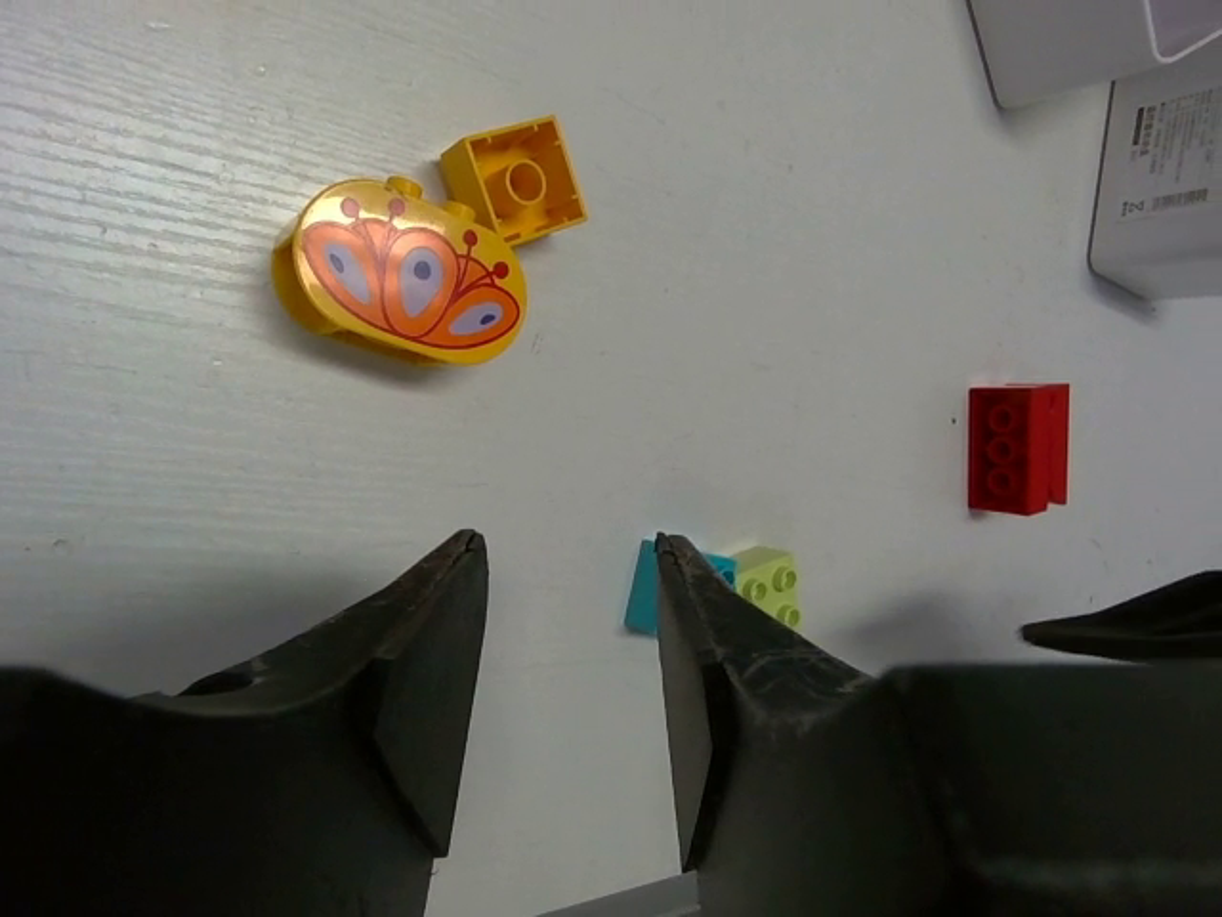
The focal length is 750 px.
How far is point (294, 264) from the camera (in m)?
0.178
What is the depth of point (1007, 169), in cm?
38.6
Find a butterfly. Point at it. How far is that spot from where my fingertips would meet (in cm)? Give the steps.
Where the fingertips would meet: pixel (569, 550), depth: about 14.9 cm
Butterfly: pixel (401, 277), depth: about 19.1 cm
Forward = object depth - fingertip depth = 19.1 - 14.9 = 4.2 cm
Right of the fingertips: about -4.4 cm
Down from the fingertips: about -6.5 cm
Total distance = sqrt(forward^2 + right^2 + down^2) = sqrt(4.2^2 + (-4.4)^2 + (-6.5)^2) = 8.9 cm
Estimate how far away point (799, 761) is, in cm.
4.6
